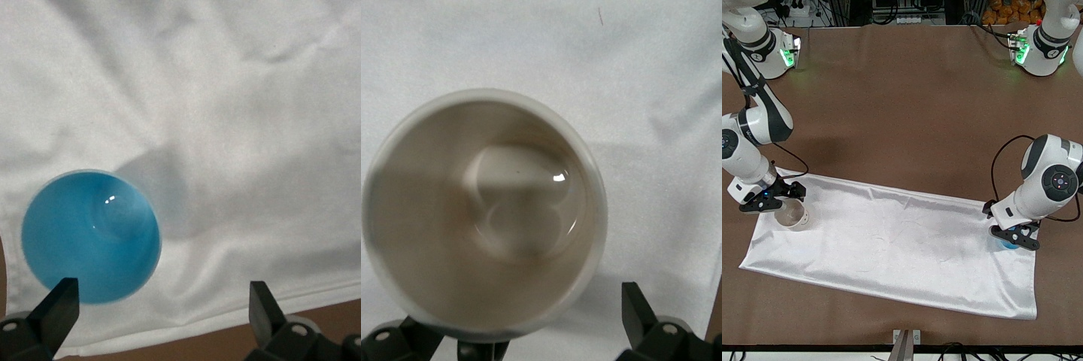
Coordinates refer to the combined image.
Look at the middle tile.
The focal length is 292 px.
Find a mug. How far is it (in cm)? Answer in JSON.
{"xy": [483, 214], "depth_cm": 18.6}
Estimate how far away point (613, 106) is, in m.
0.185
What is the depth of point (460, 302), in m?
0.123
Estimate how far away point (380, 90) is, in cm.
20.1
